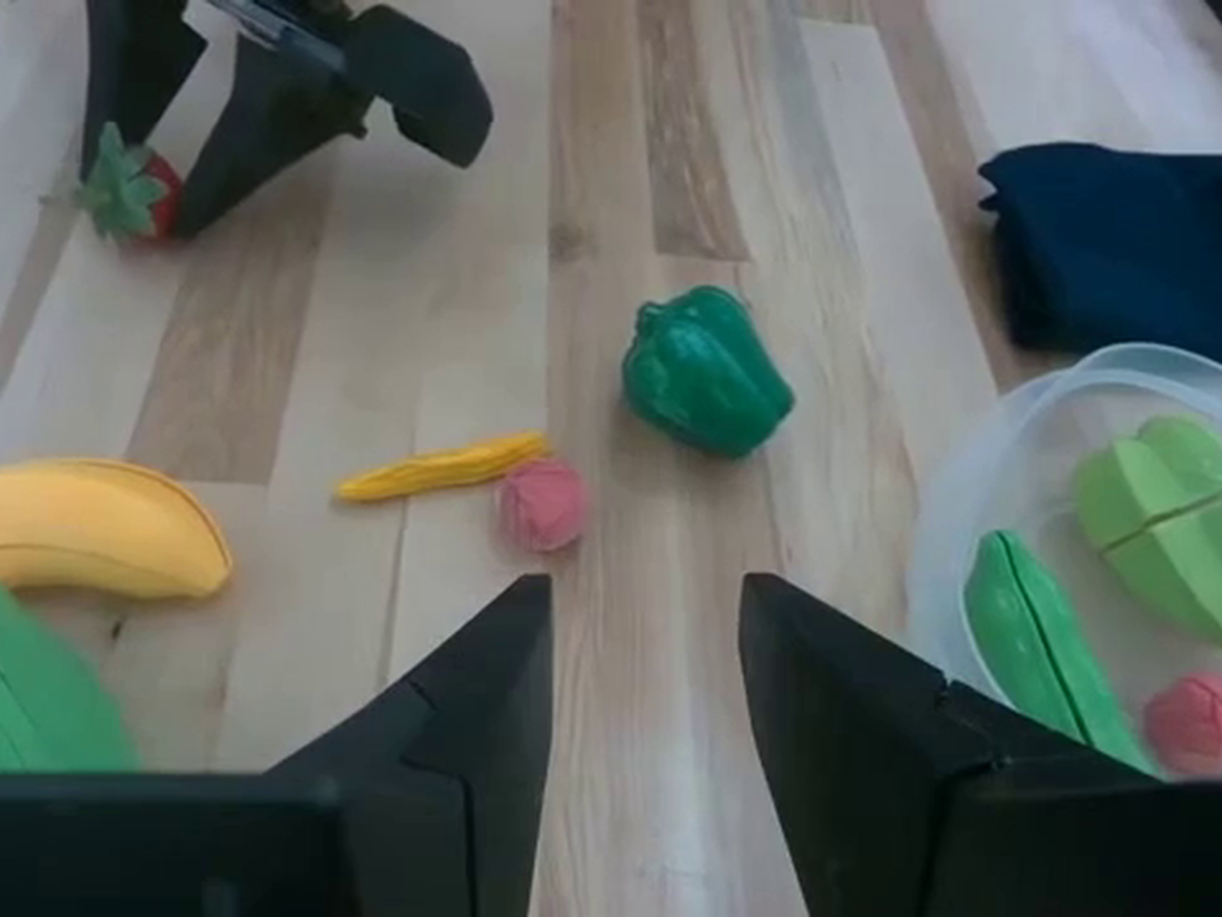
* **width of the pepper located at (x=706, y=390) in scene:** 0.045 metres
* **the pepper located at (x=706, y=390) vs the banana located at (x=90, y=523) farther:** the pepper
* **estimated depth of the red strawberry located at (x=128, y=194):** 0.287 metres
